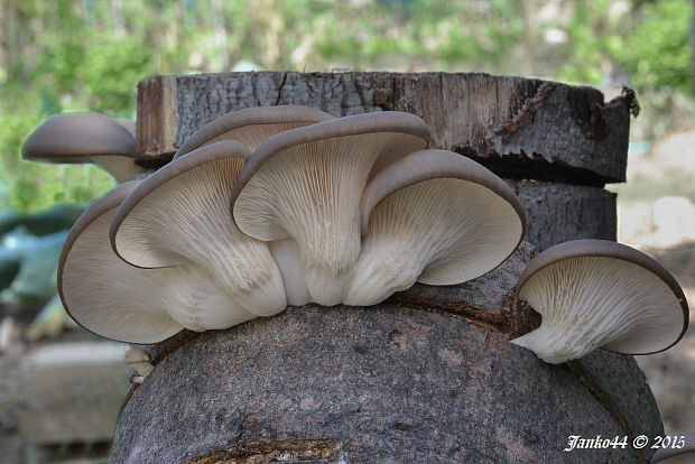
Need the mushroom cluster at pixel (330, 232)'s length. Measure in centimeters. Round it. Spell it out.
Answer:
thirty centimetres
How long is the cut log at pixel (436, 99) at its longest point, in centimeters? Round it. Spell it out.
Answer:
twenty-five centimetres
Tell me the width of the mushroom cap at pixel (321, 188) in the real world. Measure in centimeters. Round it. Spell it out.
Answer:
eight centimetres
For a 3.7 centimetres opening, is the fan-shaped mushroom cap at pixel (132, 287) narrow enough? True or false?
Answer:
false
